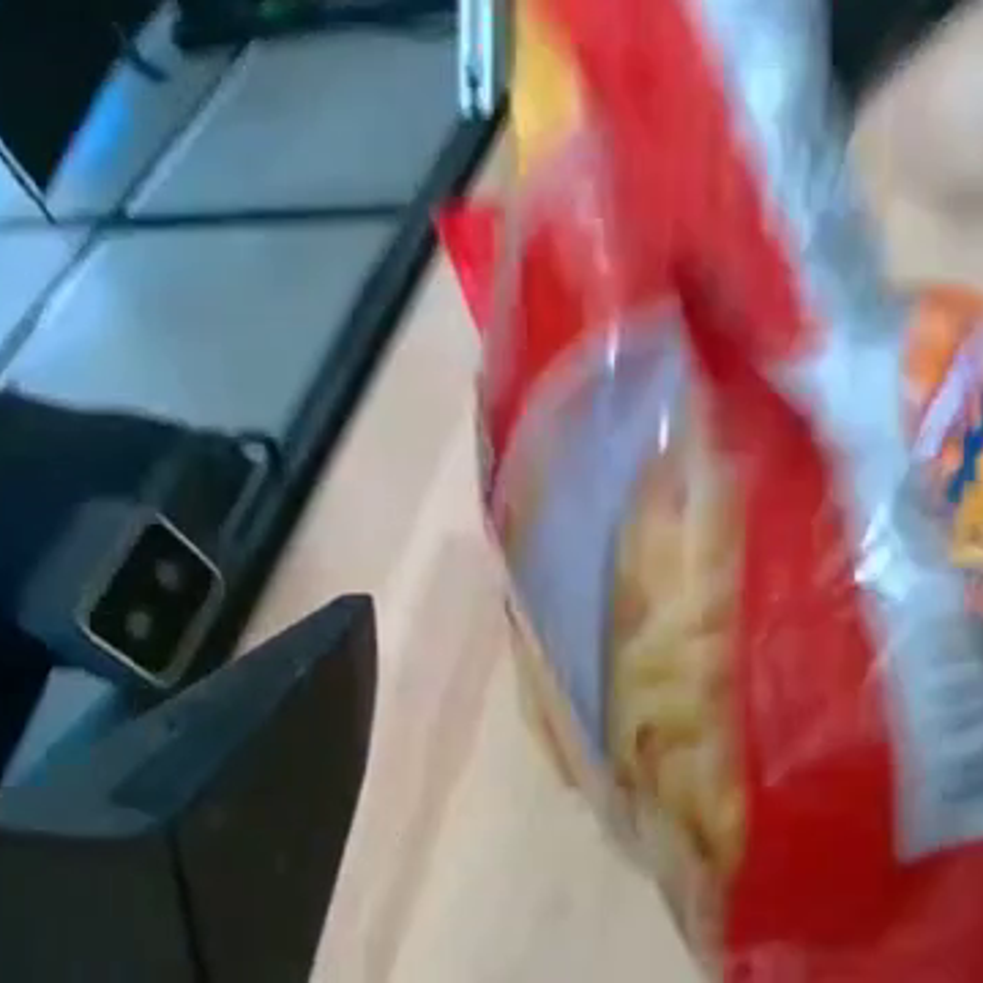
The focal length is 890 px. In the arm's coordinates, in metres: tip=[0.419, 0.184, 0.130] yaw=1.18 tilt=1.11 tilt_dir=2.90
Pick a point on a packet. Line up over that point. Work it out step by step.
Packet: pixel (705, 684)
Spot straight below the gripper: (607, 640)
Error right in the image: about 0.013 m
Error up in the image: about -0.023 m
Image right, in the arm's axes = (cos(yaw), sin(yaw)) = (cos(1.18), sin(1.18)) = (0.381, 0.925)
Image up, in the arm's axes = (-sin(yaw), cos(yaw)) = (-0.925, 0.381)
Move = error right * image right + error up * image up = 0.013 * (0.381, 0.925) + (-0.023) * (-0.925, 0.381) = (0.026, 0.003) m
New position = tip + move = (0.419, 0.184) + (0.026, 0.003) = (0.445, 0.187) m
Distance to move = sqrt(0.026^2 + 0.003^2) = 0.026 m
Lined up already (within 0.02 m)? 0.026 >= 0.02, so no
